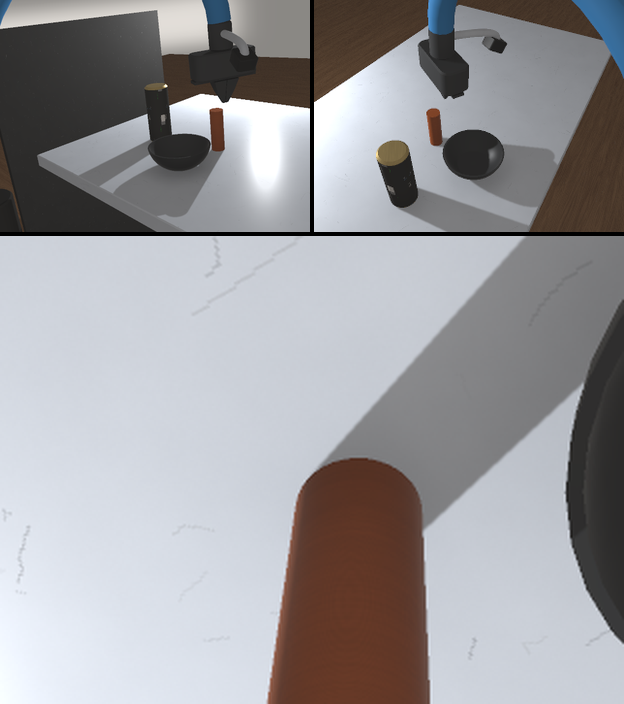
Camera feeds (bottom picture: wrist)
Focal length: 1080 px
camera range to the cylinder at column 355, row 671: 17.3 centimetres.
distance camera to the spot at pixel column 550, row 665: 25.6 centimetres.
the spot at pixel column 409, row 392 camera distance: 22.1 centimetres.
